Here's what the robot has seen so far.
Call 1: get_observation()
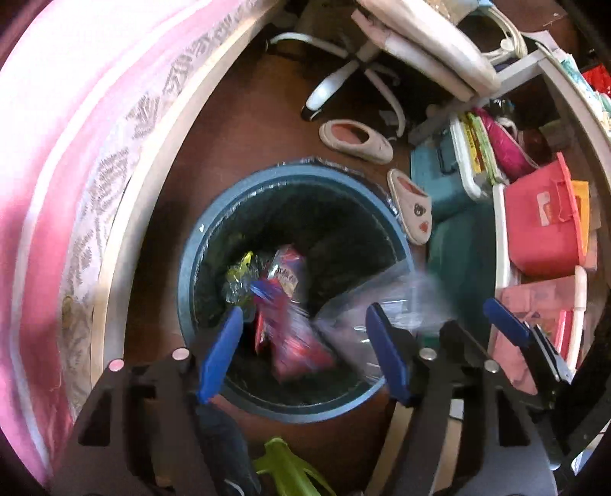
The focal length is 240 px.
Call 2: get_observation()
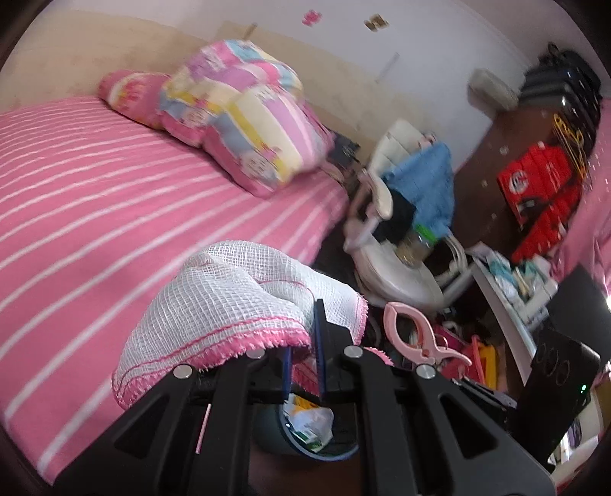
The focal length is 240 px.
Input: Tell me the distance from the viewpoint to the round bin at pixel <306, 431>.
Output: 0.514 metres
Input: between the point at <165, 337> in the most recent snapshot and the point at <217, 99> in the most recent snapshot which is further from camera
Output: the point at <217, 99> in the most recent snapshot
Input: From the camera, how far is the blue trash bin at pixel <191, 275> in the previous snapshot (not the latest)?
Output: 0.181 metres
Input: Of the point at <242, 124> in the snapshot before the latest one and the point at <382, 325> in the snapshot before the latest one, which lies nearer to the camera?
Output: the point at <382, 325> in the snapshot before the latest one
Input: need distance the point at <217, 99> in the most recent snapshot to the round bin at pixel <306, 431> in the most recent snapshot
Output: 1.008 metres
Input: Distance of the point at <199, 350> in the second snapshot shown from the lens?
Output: 0.074 metres
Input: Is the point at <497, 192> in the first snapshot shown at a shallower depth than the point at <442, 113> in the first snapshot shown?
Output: yes
